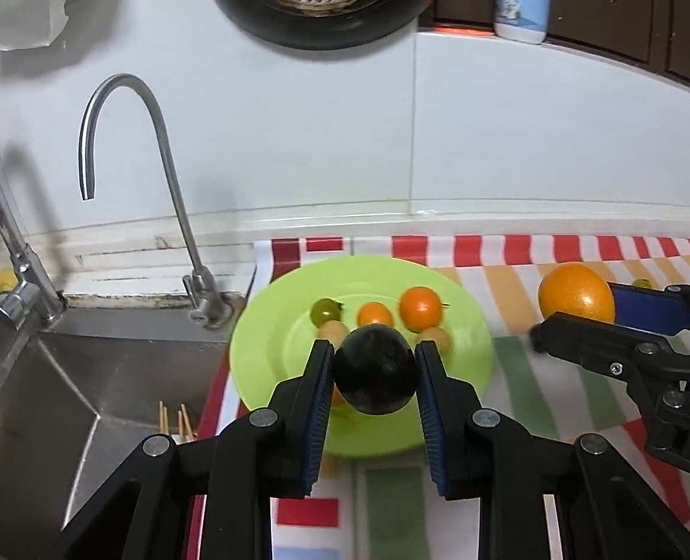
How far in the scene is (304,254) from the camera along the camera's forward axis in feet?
1.34

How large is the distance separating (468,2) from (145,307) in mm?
525

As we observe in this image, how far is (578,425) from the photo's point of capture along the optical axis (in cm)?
22.5

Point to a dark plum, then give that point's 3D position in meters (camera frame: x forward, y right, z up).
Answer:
(375, 369), at (0.107, 0.009, -0.027)

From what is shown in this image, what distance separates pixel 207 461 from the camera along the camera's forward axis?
0.235 feet

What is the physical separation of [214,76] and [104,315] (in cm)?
31.1

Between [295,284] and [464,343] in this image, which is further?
[295,284]

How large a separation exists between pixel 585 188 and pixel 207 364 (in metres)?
0.49

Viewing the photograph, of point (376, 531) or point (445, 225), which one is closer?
point (376, 531)

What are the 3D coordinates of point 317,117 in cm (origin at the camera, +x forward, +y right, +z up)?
(33.6, -3.0, 16.3)

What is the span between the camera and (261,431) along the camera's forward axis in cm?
7.6

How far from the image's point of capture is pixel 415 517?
0.19 m

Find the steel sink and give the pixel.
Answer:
(55, 388)

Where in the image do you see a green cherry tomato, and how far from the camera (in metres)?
(326, 311), 0.313 metres

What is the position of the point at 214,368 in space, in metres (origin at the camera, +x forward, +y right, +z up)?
(0.326, -0.127, -0.086)

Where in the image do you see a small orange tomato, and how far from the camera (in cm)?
(422, 307), 29.5 cm

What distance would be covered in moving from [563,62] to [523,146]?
112 mm

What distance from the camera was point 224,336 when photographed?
0.36 metres

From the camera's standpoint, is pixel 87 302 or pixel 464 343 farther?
pixel 87 302

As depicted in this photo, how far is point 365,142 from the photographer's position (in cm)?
35.4

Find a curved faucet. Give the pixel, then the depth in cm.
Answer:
(170, 171), 27.0 cm

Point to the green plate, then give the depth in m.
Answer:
(461, 323), 0.307 m

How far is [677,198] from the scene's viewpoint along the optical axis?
376mm
